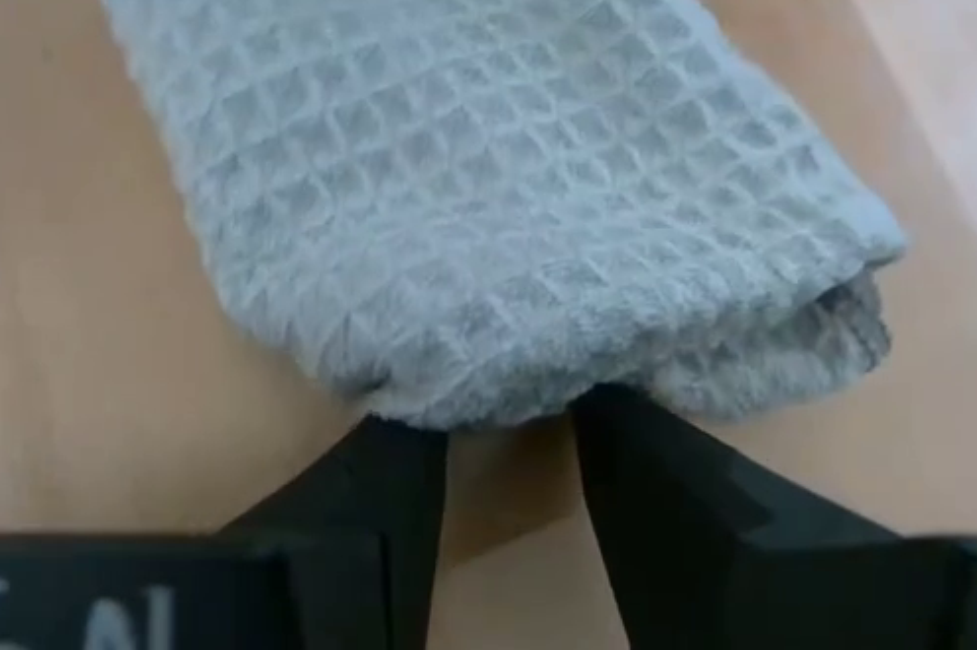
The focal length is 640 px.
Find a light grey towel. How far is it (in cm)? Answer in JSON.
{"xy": [526, 207], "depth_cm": 9.9}
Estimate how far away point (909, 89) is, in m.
0.153
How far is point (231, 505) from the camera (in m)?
0.100
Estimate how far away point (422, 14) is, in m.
0.110
